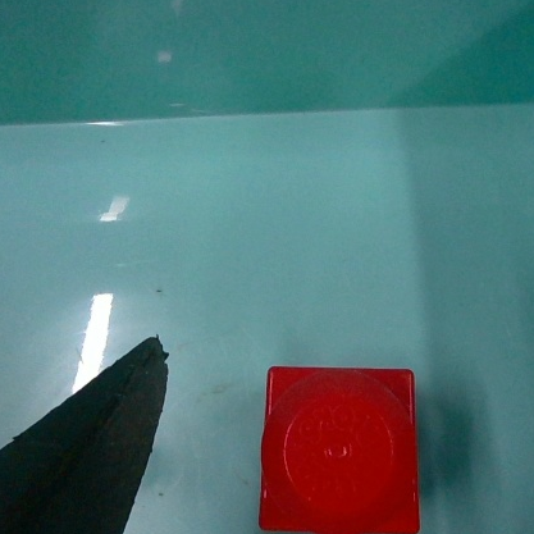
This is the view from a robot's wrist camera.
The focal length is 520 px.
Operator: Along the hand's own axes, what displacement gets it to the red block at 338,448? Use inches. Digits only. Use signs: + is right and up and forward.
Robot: (-0.3, -0.8, -0.2)
